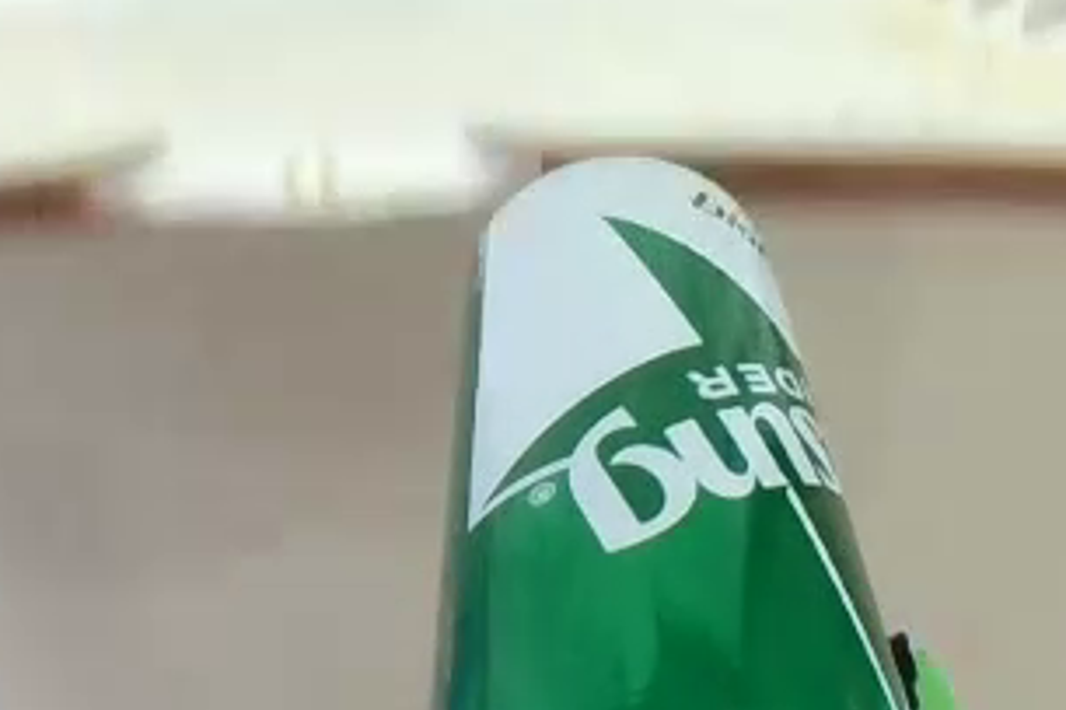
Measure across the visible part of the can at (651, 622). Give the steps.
True size ≈ 4.6 cm
Endpoints: (443, 613), (883, 633)
Size in pixels = √((883 − 443)² + (633 − 613)²) = 440 px
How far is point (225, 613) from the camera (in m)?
0.516
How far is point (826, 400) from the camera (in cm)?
50.5
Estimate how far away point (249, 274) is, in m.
0.456
